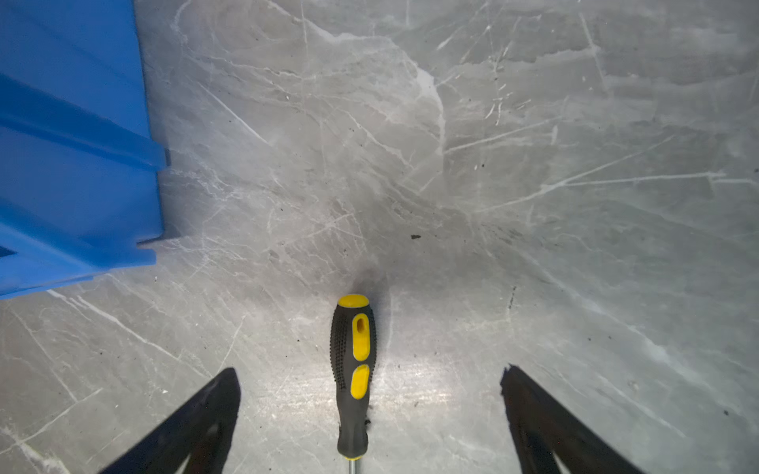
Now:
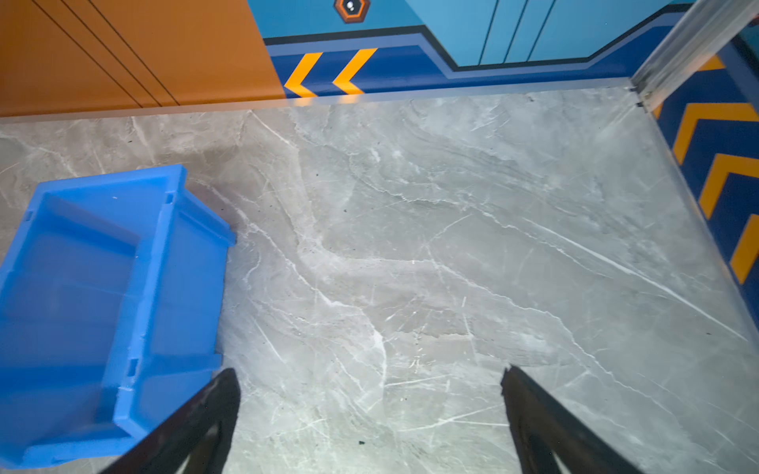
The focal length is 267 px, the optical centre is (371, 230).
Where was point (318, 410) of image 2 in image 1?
[339, 203]
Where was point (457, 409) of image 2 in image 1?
[573, 167]
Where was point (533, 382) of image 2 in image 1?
on the gripper
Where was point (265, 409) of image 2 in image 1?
[253, 214]
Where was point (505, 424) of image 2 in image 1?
[656, 177]
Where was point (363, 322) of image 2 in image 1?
[397, 60]
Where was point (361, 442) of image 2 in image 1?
[414, 236]
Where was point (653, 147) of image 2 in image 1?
out of view
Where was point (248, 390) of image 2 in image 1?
[220, 193]
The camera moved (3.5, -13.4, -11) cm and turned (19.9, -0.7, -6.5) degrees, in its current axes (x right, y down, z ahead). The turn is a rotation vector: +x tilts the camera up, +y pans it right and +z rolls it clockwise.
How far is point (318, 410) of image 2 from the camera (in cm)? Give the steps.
Same point in image 1: (339, 203)
Lens distortion: small, but non-square pixels can throw off triangulation
Depth ≈ 27.5 cm
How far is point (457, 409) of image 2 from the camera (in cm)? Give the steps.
Same point in image 1: (573, 167)
Lens distortion: small, but non-square pixels can throw off triangulation
Depth ≈ 26.7 cm
